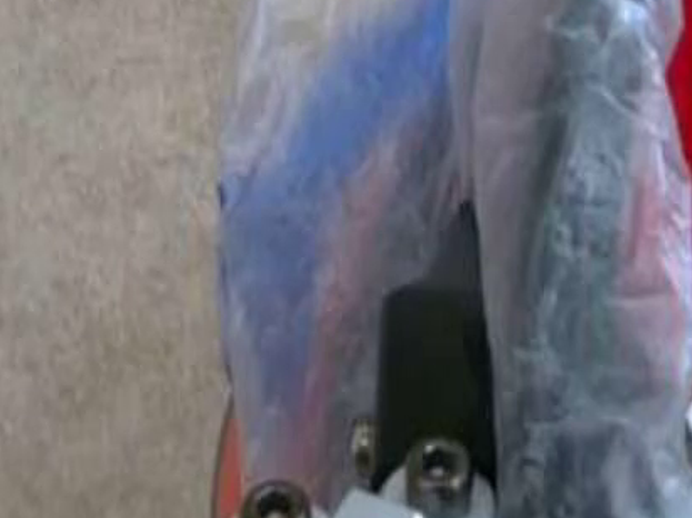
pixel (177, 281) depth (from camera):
21.4 inches.
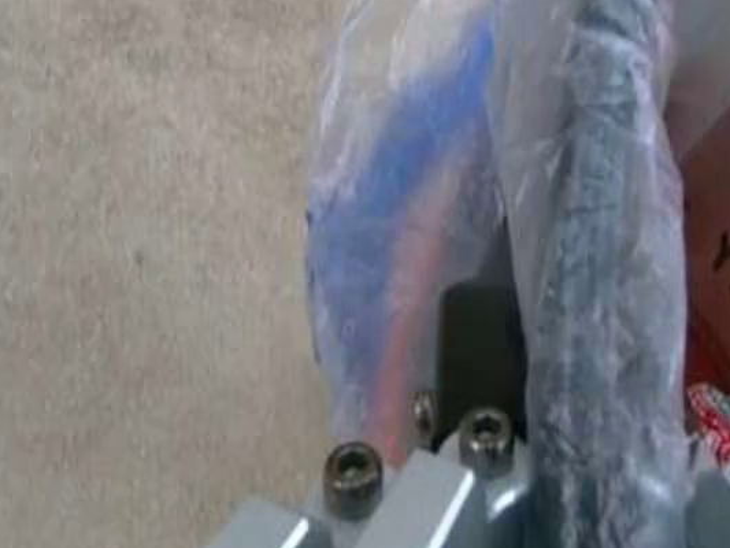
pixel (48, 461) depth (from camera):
17.4 inches.
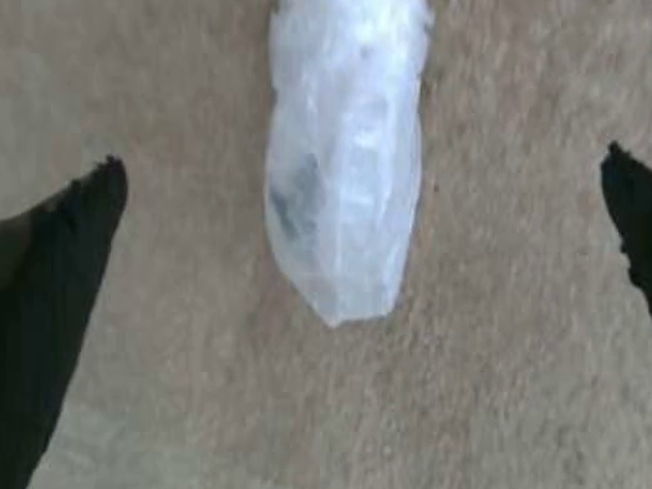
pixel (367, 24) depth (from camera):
7.4 inches.
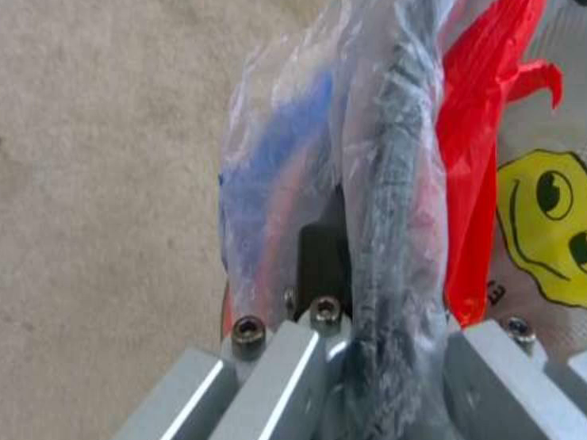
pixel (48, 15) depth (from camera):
21.0 inches.
